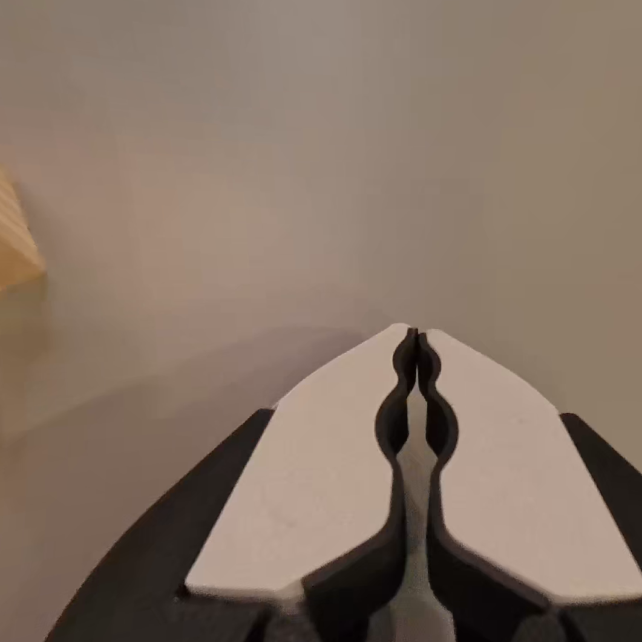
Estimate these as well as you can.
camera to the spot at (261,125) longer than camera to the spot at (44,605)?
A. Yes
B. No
A.
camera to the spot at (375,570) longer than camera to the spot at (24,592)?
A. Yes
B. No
B.
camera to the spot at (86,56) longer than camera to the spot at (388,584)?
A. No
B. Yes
B.
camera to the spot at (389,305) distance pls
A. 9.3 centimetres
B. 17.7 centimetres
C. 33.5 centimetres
B.
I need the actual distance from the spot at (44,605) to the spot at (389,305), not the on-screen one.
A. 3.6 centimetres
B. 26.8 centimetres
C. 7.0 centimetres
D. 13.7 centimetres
D.
